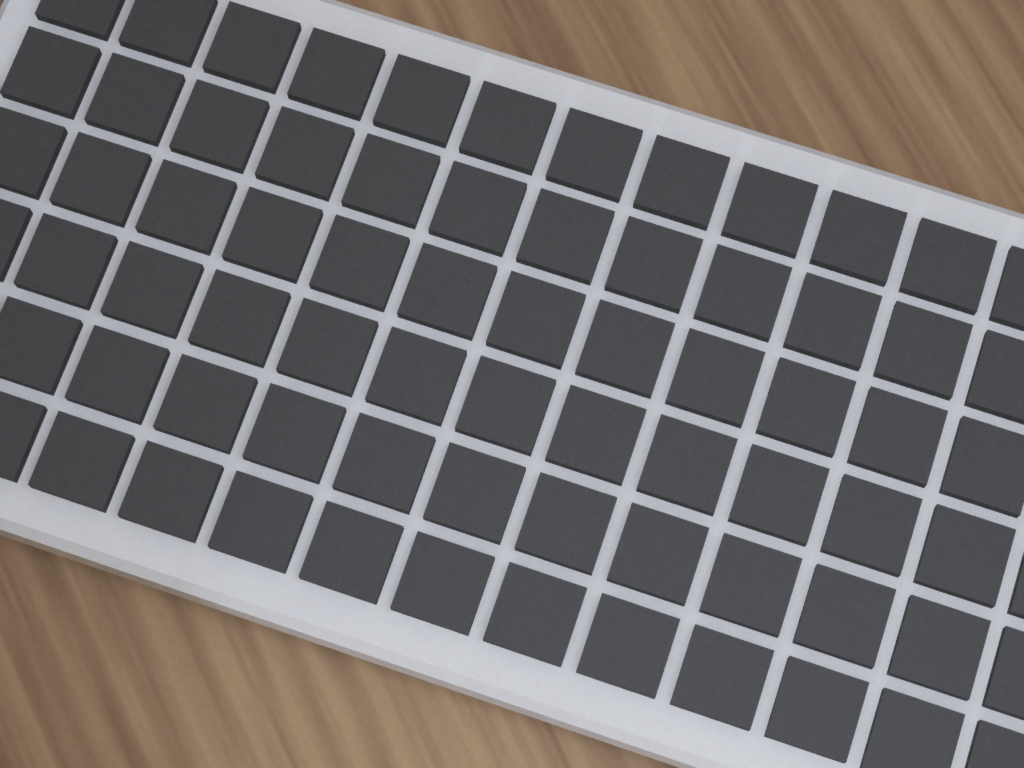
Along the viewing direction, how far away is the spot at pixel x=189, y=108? 41.5 cm
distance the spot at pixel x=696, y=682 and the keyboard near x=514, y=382 6.9 cm
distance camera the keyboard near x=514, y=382 39.8 cm
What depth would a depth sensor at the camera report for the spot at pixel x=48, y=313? 40.3 cm
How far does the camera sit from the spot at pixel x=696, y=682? 38.2 cm
